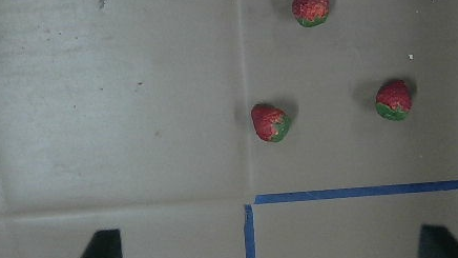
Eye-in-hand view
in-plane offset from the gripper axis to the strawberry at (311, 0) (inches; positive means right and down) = (2.1, -3.3)
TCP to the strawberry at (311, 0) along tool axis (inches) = 10.2
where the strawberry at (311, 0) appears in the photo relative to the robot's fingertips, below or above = above
